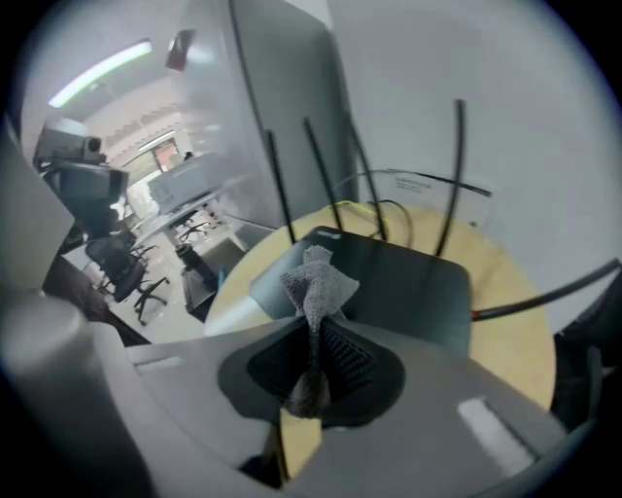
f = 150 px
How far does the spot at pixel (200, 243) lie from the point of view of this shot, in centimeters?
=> Approximately 194.1 centimeters.
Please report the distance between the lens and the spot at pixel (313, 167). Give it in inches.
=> Around 19.4 inches.
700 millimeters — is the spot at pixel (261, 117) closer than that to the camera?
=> yes
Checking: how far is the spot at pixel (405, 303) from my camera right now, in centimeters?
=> Roughly 12.7 centimeters.
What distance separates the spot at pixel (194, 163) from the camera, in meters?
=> Its depth is about 0.685 meters.
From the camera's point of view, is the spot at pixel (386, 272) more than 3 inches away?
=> yes
